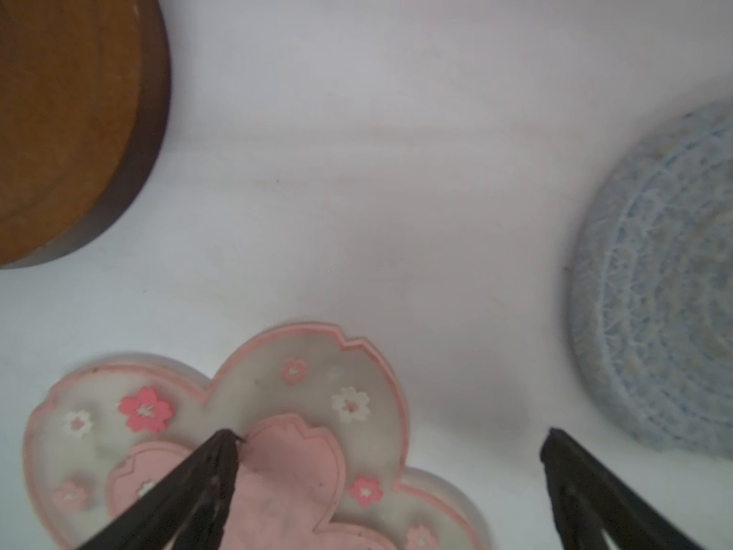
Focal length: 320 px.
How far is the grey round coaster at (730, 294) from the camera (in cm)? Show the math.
Physical size ≈ 10.2 cm
Edges: (708, 103), (708, 455)
Apparent size = 455 - 103 = 352 px
Depth = focal length · physical size / apparent size = 320 · 10.2 / 352 = 9.3 cm
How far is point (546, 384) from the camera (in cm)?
10.1
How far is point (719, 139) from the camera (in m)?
0.093
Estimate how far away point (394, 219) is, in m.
0.095
